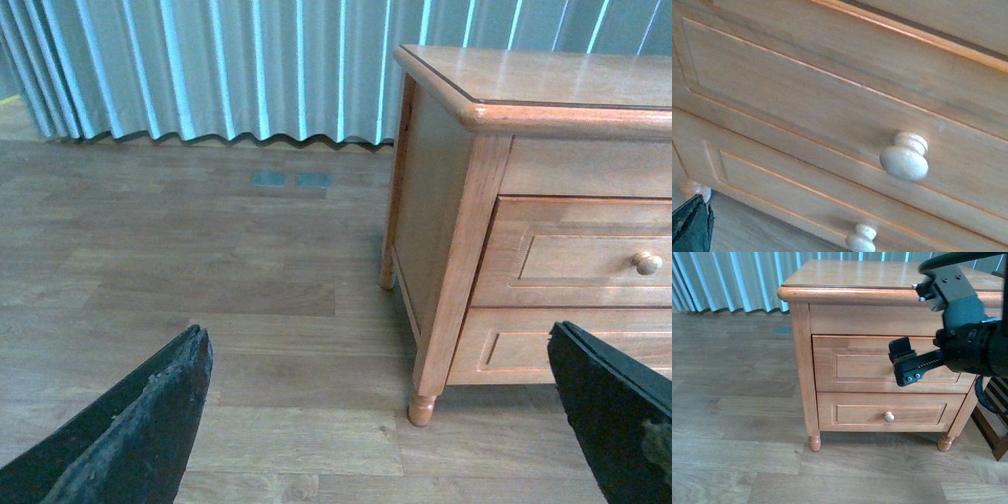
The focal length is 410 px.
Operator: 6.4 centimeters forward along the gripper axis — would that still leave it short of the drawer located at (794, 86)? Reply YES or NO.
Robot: YES
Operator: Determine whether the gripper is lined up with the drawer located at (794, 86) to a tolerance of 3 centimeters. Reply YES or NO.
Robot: NO
